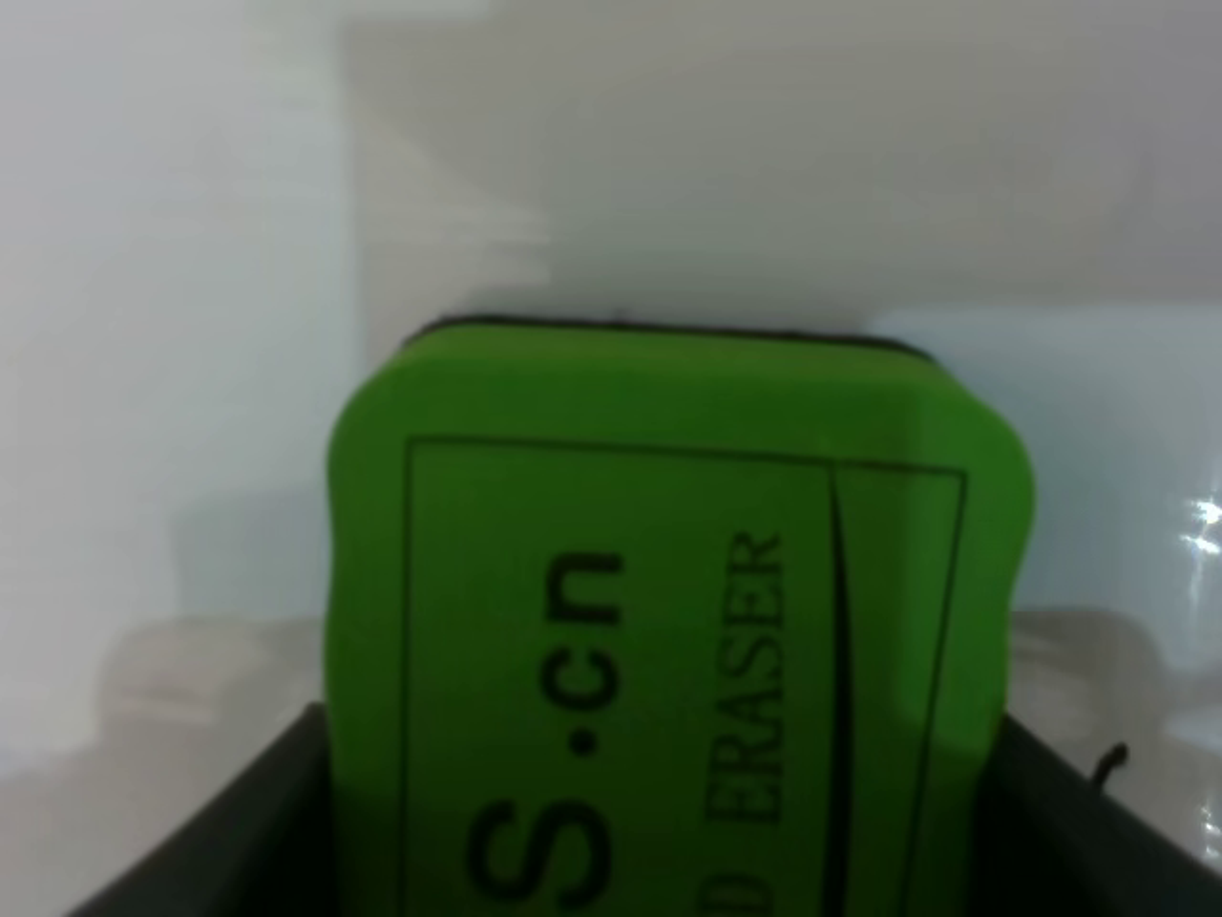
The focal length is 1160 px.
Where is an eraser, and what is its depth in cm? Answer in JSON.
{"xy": [678, 633], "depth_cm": 9.8}
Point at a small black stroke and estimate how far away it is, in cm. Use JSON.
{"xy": [1112, 767], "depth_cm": 12.8}
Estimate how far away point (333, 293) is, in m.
0.11
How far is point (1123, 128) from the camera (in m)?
0.10
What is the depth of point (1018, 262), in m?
0.11
